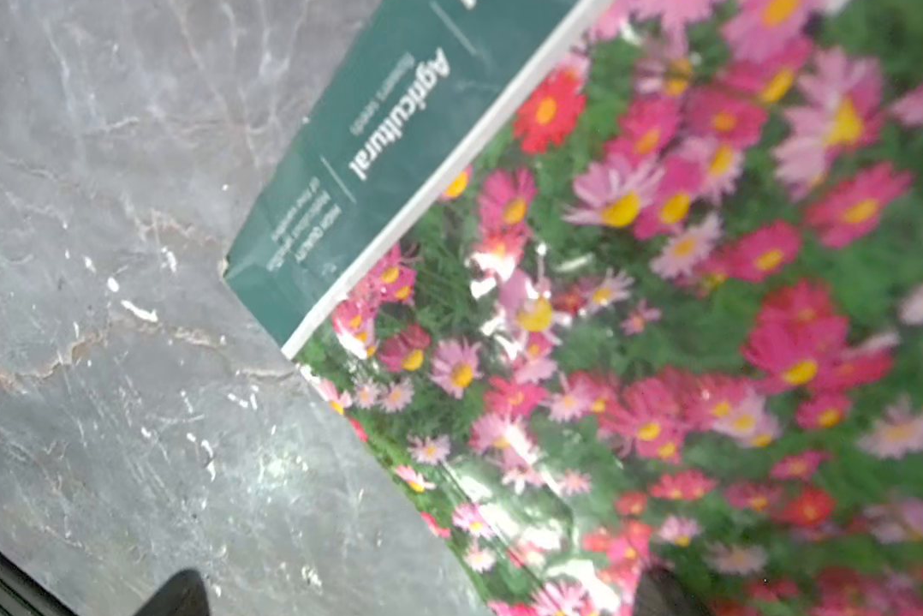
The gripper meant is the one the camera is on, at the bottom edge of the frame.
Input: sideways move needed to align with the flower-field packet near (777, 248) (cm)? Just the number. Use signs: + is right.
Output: 4.0
